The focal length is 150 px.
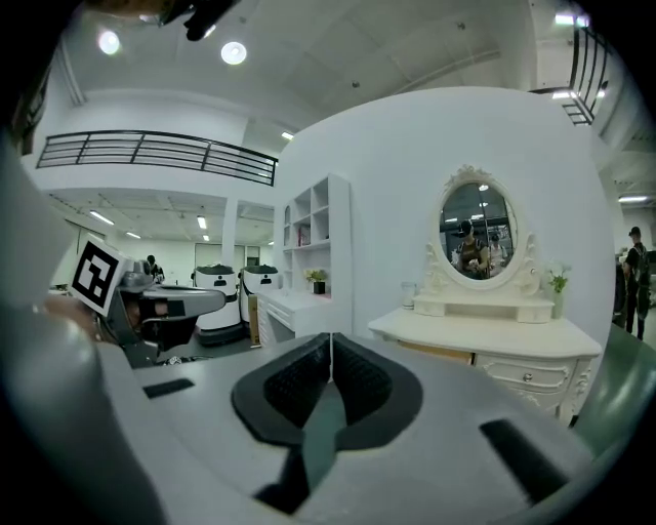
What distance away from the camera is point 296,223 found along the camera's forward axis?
1.77 m

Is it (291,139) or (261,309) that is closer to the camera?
(261,309)

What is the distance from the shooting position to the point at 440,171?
835 mm

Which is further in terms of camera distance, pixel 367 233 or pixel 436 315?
pixel 367 233

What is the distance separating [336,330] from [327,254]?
2.515 feet

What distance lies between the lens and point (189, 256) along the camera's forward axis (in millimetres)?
4916

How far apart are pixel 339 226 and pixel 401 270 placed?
63.6 cm

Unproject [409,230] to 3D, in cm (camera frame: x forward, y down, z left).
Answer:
(102.2, -19.1, -56.8)

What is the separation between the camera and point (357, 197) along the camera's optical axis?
1.40 m

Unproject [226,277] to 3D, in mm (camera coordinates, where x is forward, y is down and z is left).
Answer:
(1798, 271, 1369)

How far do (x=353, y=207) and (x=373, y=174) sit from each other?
0.36m

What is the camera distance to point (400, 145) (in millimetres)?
1051

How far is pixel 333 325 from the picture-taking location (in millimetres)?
1215

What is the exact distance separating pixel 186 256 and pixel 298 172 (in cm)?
594.7

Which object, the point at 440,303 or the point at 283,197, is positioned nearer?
the point at 440,303

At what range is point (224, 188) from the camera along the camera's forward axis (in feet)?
8.29

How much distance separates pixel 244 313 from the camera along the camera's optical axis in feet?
6.41
